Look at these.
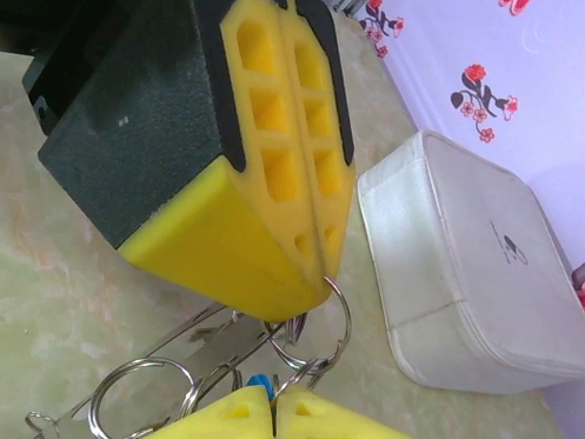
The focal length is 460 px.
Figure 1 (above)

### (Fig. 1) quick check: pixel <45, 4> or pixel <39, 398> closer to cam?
pixel <45, 4>

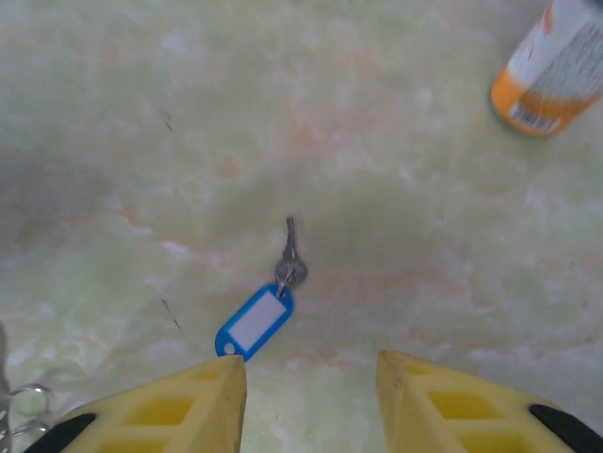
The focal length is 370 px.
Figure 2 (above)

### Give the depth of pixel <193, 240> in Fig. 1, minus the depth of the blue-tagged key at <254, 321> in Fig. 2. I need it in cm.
-11.1

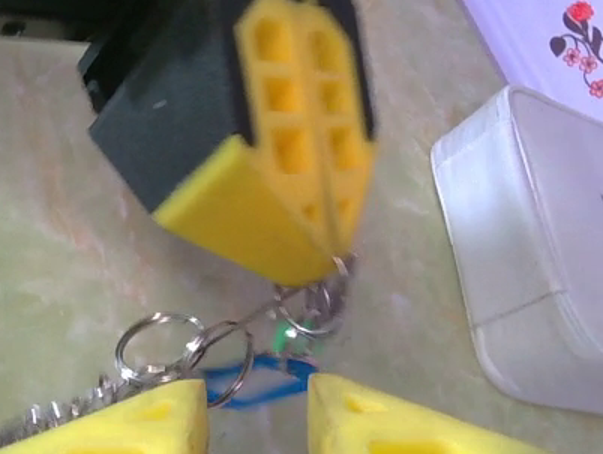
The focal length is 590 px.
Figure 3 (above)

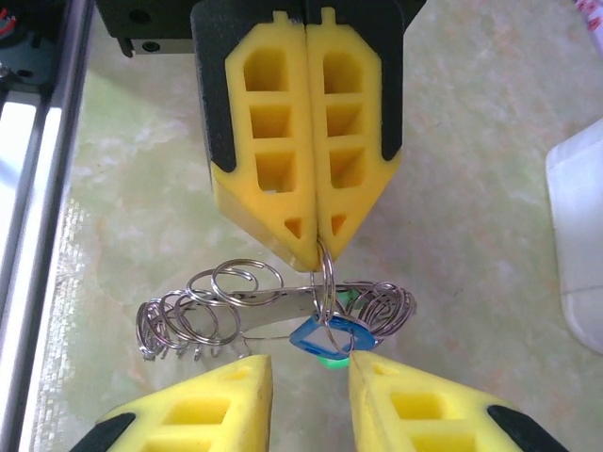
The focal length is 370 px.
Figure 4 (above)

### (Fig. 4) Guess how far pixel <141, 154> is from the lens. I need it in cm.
30.3

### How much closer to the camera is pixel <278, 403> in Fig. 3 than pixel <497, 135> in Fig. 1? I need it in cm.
28.8

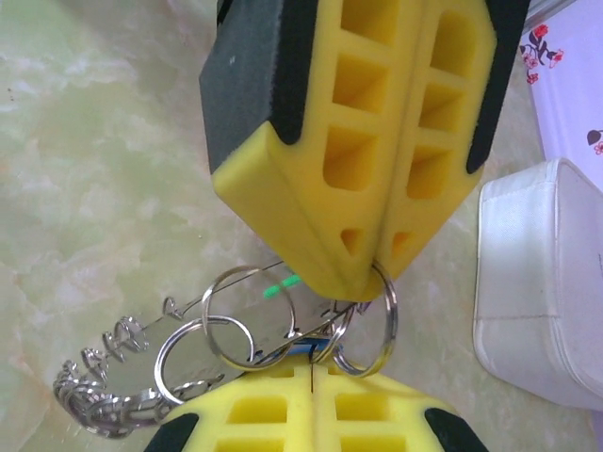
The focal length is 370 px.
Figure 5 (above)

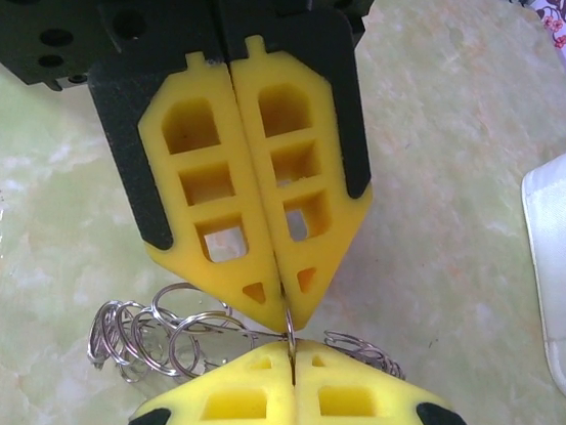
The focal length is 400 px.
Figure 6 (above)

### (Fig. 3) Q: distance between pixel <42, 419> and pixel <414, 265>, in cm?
30.4

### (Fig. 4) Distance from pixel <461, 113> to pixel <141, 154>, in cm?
35.6

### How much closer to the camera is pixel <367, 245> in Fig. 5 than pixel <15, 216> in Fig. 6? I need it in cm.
18.1

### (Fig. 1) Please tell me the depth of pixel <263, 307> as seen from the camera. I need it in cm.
9.7

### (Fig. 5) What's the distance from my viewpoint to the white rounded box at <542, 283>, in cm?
36.1

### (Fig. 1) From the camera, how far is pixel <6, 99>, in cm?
31.7

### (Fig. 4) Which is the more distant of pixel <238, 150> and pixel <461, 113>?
pixel <461, 113>

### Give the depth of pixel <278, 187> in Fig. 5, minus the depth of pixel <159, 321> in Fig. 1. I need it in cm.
-25.0

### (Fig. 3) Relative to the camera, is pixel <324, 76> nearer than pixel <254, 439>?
yes

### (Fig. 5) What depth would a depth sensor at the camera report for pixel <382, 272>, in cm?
7.3

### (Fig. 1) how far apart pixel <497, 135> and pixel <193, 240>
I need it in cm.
65.6

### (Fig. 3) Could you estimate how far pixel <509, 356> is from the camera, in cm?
45.5

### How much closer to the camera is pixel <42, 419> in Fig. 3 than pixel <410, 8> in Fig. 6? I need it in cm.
22.6

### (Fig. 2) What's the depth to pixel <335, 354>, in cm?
19.1

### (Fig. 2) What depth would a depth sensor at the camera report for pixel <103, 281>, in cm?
20.1

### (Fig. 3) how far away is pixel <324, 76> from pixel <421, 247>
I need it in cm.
37.8

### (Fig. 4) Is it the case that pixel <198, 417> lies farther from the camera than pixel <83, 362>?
no

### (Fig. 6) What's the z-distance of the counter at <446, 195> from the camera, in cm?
39.6

